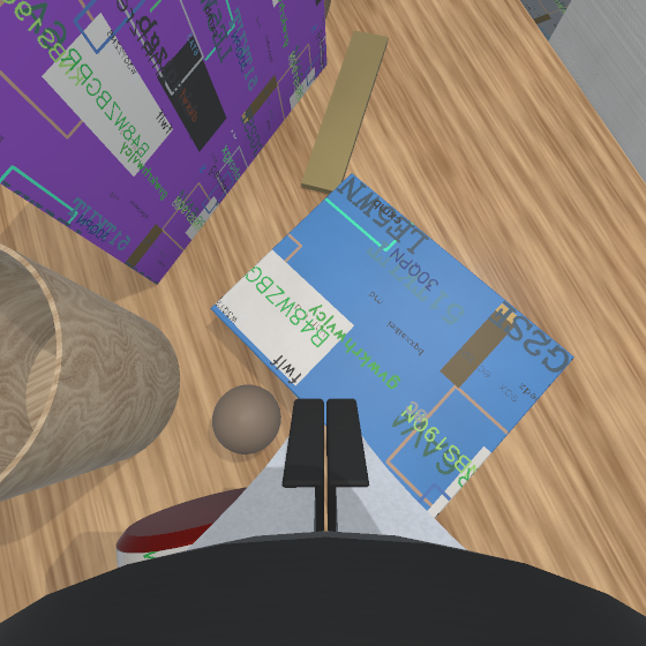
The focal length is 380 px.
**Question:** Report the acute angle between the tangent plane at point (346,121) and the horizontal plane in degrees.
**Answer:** 0°.

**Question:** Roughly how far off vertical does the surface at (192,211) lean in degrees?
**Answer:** 0°.

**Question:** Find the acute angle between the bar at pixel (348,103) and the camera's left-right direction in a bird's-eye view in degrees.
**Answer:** 73°.

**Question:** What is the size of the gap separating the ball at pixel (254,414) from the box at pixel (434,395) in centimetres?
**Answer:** 1.0 cm.

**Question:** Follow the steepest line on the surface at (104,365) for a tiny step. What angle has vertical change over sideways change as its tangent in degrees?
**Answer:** 88°.

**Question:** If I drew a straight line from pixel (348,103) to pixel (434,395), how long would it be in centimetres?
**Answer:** 22.1 cm.

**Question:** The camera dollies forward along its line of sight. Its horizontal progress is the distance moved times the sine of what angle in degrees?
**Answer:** 13°.

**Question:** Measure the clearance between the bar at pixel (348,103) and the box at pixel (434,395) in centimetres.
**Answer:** 0.6 cm.

